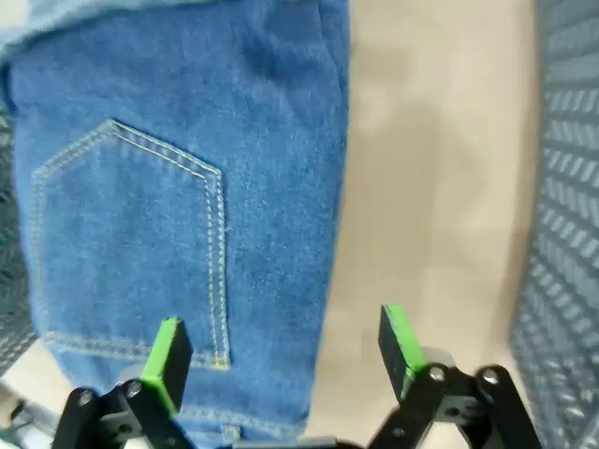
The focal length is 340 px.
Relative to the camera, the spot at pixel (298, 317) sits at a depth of 0.170 metres.
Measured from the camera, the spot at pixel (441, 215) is 0.196 metres away.
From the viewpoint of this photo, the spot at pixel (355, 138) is 0.191 metres away.
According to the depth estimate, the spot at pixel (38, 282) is 0.172 metres from the camera.
